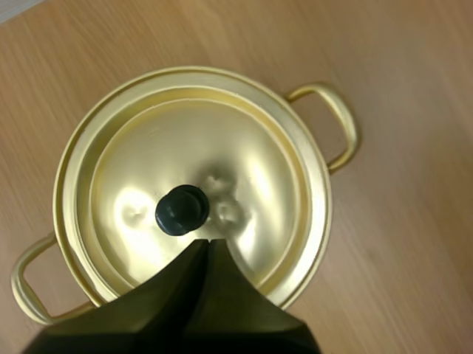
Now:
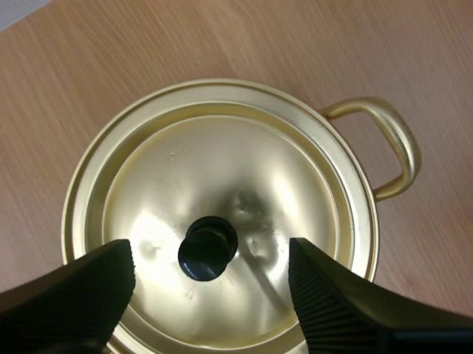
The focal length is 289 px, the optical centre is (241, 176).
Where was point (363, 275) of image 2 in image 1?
[318, 238]
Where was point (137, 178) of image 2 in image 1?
[122, 154]
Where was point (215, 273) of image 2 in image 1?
[185, 229]
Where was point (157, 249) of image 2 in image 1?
[138, 216]
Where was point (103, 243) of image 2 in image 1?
[91, 212]
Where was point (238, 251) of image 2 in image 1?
[210, 216]
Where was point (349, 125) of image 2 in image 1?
[315, 112]
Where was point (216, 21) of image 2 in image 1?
[196, 19]
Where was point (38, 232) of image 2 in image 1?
[30, 212]
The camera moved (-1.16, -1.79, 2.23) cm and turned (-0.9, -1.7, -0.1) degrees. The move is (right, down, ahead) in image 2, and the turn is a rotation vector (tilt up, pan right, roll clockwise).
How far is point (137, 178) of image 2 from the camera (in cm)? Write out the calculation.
In image 1: (122, 154)
Lens distortion: small
Without the rotation = (122, 154) rotated by (0.9, 1.7, 0.1) degrees = (132, 150)
Shift in y = 150 − 178 = -28 px
Pixels from centre = 150 − 176 = -26 px
Depth = (focal length × move down − pixels from centre × move ahead) ÷ shift = (289 × (-1.79) − (-26) × 2.23) ÷ (-28) = (-517.31 − (-57.98)) ÷ (-28) = -459.33 ÷ (-28) = 16.4 cm
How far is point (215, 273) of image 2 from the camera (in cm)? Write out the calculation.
In image 1: (185, 229)
Lens distortion: small
Without the rotation = (185, 229) rotated by (0.9, 1.7, 0.1) degrees = (194, 224)
Shift in y = 224 − 273 = -49 px
Pixels from centre = 224 − 176 = 48 px
Depth = (focal length × move down − pixels from centre × move ahead) ÷ shift = (289 × (-1.79) − 48 × 2.23) ÷ (-49) = (-517.31 − 107.04) ÷ (-49) = -624.35 ÷ (-49) = 12.7 cm
